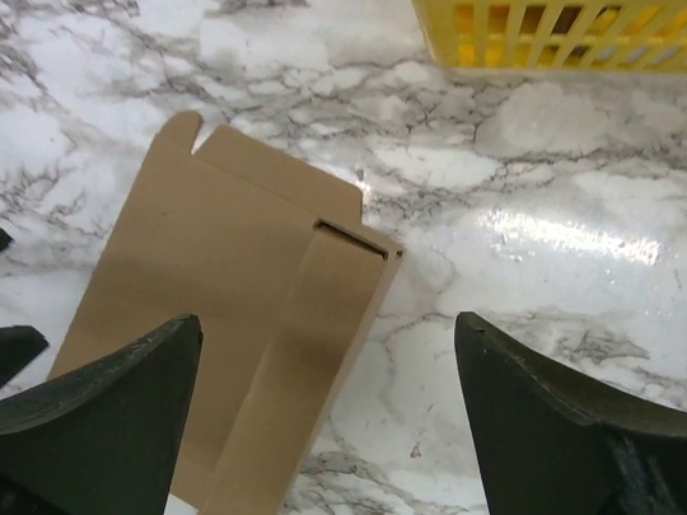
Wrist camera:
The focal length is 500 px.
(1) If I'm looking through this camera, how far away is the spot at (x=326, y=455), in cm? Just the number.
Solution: 33
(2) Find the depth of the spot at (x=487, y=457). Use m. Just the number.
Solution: 0.12
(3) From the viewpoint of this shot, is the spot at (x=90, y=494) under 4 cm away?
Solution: No.
